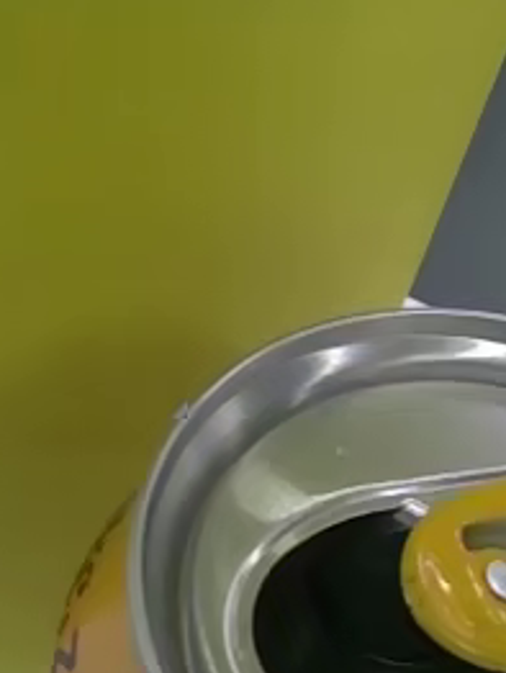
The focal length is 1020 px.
checking depth order, the surface at x=468, y=628 or the surface at x=337, y=119 nearer the camera?
Answer: surface at x=468, y=628
checking depth order, the surface at x=417, y=101 or the surface at x=453, y=450 nearer the camera?
Answer: surface at x=453, y=450
Please tell me the depth of the surface at x=242, y=617 as seen from the camera. (Unit: inches) Just the number.
Answer: 2.8
5 inches — is the surface at x=386, y=666 closer than that to the camera?
Answer: Yes.
How far off is the surface at x=417, y=101 from the surface at x=337, y=119, in inches? Just the number.
Answer: 0.6
Distance of the surface at x=209, y=520 from the lens, in inches? Just the number.
Answer: 3.1
